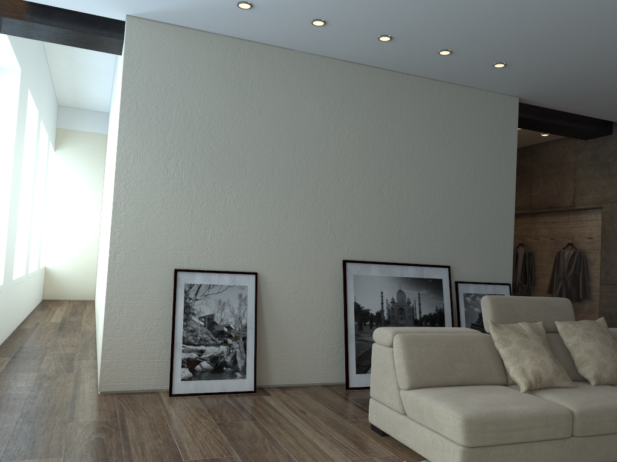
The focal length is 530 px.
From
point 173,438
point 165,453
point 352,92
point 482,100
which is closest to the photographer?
point 165,453

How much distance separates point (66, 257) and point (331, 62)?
26.6ft

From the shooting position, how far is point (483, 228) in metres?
5.54

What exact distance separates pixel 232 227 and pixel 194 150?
28.3 inches

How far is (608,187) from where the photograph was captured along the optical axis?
6691 mm

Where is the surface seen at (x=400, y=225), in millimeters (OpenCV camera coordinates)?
(895, -55, 5169)

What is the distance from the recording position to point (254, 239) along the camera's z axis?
462 cm

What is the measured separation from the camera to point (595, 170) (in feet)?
22.6

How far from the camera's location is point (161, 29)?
437 cm

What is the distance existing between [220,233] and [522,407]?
2656mm

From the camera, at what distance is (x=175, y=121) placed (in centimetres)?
439

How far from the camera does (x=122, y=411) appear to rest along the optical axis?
3699 millimetres

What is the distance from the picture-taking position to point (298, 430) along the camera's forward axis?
11.5 feet

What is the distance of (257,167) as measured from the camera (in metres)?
4.65

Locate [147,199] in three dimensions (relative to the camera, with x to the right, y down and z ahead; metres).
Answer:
(-1.29, -0.25, 4.30)

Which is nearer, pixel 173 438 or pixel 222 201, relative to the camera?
pixel 173 438

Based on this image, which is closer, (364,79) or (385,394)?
(385,394)

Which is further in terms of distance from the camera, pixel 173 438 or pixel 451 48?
pixel 451 48

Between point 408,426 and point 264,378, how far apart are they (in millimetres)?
1756

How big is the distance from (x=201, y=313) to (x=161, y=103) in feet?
5.71

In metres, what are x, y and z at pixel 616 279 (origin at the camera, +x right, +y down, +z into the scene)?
(3.74, 0.59, 6.50)

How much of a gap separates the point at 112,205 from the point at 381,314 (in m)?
2.53

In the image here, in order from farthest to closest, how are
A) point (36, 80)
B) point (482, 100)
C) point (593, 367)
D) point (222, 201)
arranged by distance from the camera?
point (36, 80) > point (482, 100) > point (222, 201) > point (593, 367)
